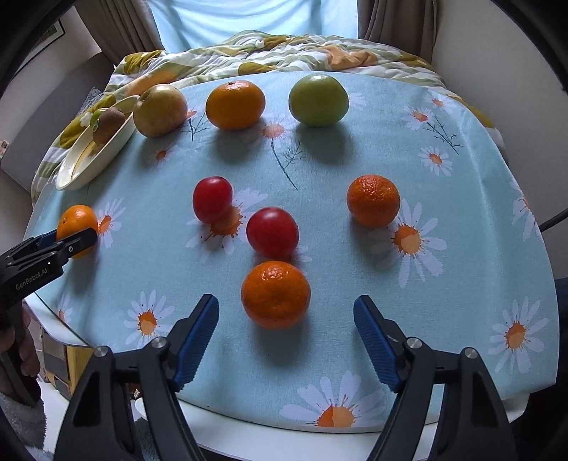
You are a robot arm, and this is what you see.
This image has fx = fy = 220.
[request] If a depth map placed the large orange at 275,290 at the distance where the green apple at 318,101 really is, would the mapped distance for the large orange at 275,290 be too low or too high?
[reply] Too high.
[request] Consider two claims. First: the large orange at 275,290 is farther from the lens than the green apple. Second: the green apple is farther from the lens than the large orange at 275,290. Which one is wrong, the first claim or the second claim?
[reply] The first claim.
